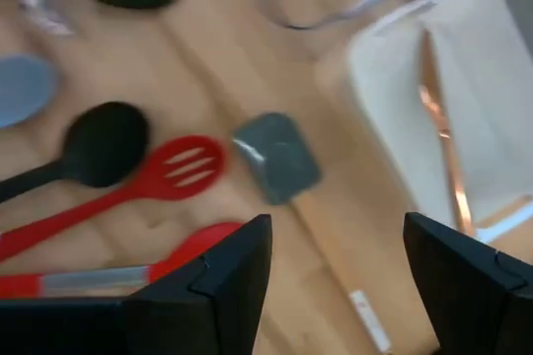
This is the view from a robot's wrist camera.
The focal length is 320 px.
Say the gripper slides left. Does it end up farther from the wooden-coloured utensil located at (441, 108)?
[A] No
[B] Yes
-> B
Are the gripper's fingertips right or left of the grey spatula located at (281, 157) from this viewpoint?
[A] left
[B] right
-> B
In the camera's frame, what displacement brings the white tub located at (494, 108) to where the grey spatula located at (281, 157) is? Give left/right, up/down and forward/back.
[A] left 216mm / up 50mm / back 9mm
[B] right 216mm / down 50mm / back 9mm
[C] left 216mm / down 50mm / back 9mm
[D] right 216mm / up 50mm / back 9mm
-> C
